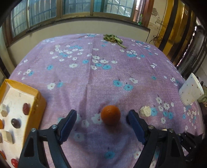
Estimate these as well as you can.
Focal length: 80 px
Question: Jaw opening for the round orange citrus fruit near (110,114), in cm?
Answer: 3.3

